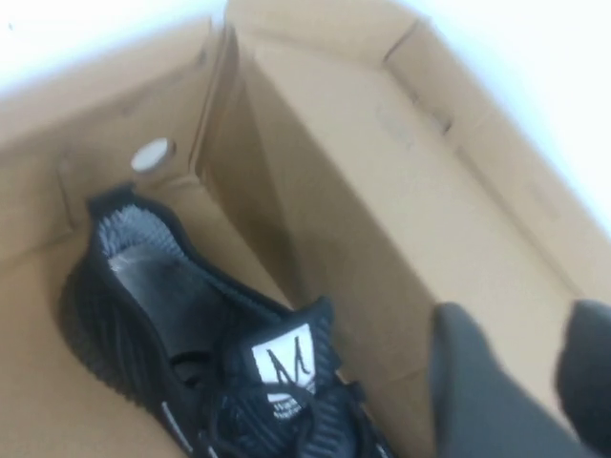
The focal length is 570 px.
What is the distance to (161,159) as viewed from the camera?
33.9 centimetres

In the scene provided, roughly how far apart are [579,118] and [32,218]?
358 millimetres

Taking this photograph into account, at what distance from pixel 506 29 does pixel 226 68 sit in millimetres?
239

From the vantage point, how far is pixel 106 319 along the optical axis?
26.6 cm

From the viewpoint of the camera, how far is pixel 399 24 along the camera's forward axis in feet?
1.348

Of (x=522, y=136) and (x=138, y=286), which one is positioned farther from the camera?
(x=522, y=136)

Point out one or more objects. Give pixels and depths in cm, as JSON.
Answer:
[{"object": "shoe", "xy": [240, 383], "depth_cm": 23.7}]

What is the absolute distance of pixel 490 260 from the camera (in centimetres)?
32.7

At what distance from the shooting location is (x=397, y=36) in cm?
41.9

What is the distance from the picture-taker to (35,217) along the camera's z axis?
0.303 m

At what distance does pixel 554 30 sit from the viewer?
0.388m

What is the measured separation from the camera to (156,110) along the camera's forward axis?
11.29 inches

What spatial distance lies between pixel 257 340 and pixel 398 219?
9.0cm

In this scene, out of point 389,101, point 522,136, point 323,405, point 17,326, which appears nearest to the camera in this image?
point 323,405

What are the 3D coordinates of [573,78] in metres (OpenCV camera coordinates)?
(0.188, -0.107, 0.394)

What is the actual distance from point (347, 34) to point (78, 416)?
266mm

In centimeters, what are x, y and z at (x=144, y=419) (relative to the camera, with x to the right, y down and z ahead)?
(-8.2, 9.9, 31.1)

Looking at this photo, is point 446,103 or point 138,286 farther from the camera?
point 446,103
